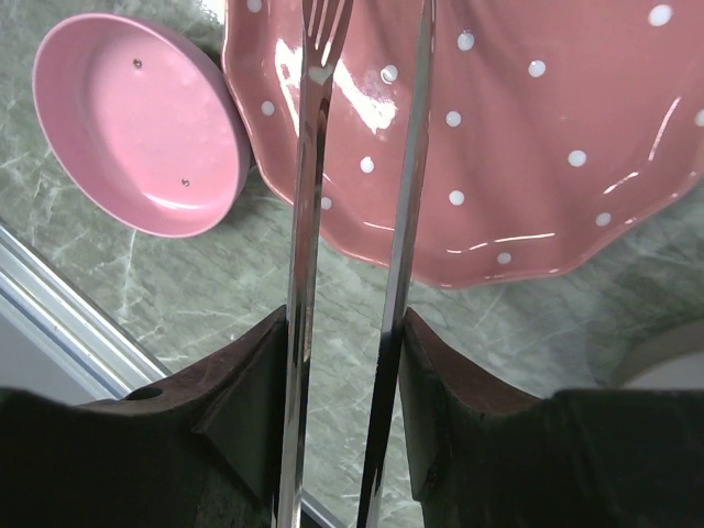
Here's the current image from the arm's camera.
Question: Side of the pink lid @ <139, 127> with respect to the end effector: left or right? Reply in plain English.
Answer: To bring the tool in line with the pink lid @ <139, 127>, nudge it left.

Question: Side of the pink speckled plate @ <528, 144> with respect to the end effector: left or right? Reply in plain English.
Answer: To bring the tool in line with the pink speckled plate @ <528, 144>, nudge it right.

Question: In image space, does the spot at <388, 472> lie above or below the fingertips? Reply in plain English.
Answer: The spot at <388, 472> appears below the fingertips in the picture.

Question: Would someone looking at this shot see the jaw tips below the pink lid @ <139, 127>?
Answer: Yes.

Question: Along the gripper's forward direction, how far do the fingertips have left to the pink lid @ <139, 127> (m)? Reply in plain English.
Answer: Looking down the gripper's axis, the fingertips are behind the pink lid @ <139, 127> by 0.126 m.

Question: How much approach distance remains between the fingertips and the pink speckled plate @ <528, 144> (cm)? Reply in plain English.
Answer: Ignoring sideways offset, the pink speckled plate @ <528, 144> is ahead of the fingertips along the gripper's pointing direction by 6.7 cm.

